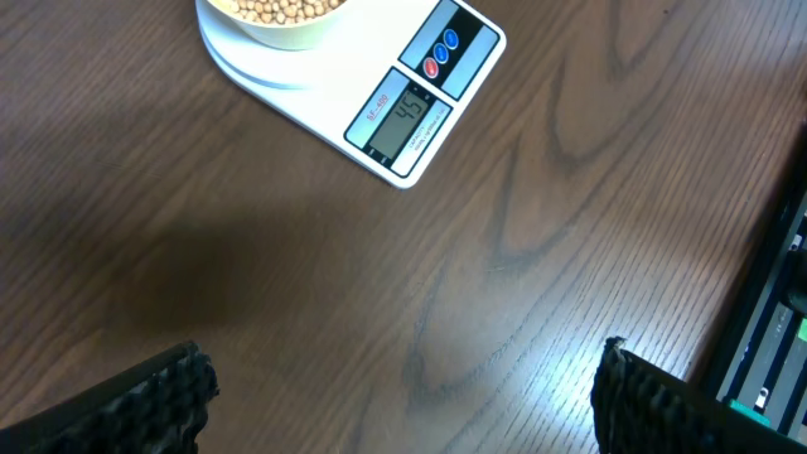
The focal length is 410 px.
* **pre-approach gripper alignment for the scale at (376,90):** left by 22 millimetres, up by 31 millimetres
* **jaws-to-bowl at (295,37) translation:** left by 69 millimetres, up by 67 millimetres, forward by 208 millimetres
* **planar gripper move to the display:** right by 1 millimetre, up by 15 millimetres
* **approach-axis distance from the jaw tips to the display:** 239 millimetres
* **end effector to the scale axial:** 244 millimetres
